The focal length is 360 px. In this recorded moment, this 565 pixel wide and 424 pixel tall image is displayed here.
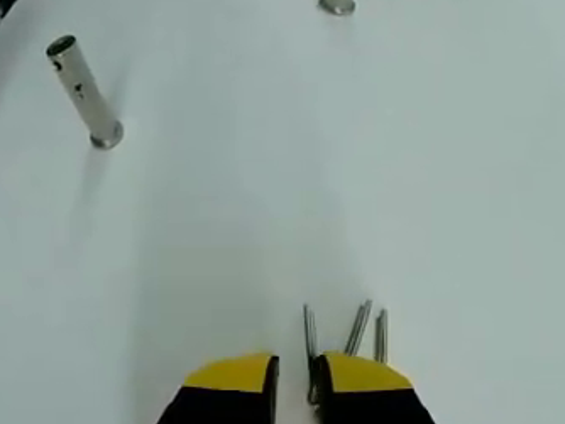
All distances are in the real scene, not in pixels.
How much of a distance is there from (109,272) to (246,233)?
0.061m

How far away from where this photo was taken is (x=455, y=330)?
0.131m

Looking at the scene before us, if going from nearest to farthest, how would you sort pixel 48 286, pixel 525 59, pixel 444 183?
pixel 48 286 < pixel 444 183 < pixel 525 59

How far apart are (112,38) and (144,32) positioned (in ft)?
0.078

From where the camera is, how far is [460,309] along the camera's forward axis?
0.135m

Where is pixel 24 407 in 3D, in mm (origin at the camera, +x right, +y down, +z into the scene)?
(-112, 86, 108)

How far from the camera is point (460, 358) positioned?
12.6 centimetres

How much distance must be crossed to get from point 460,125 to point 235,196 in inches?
5.05

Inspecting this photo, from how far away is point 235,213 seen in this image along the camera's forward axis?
5.95 inches

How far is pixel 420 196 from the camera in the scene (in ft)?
0.517

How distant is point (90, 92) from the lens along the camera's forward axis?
13.2 centimetres

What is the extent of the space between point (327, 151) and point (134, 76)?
12.0cm

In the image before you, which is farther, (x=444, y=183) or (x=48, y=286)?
(x=444, y=183)

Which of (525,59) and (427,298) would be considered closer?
(427,298)

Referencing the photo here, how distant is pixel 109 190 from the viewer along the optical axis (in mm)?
154

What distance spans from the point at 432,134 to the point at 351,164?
51mm

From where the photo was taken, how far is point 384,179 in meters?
0.161

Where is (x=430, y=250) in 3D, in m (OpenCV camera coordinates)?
(0.064, 0.017, 0.146)

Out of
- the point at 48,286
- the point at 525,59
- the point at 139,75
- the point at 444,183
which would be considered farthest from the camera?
the point at 525,59

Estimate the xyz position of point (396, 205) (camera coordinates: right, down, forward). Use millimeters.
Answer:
(51, -3, 155)

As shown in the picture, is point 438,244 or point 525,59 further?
point 525,59

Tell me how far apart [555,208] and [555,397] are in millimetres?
102

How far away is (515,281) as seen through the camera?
0.140 meters
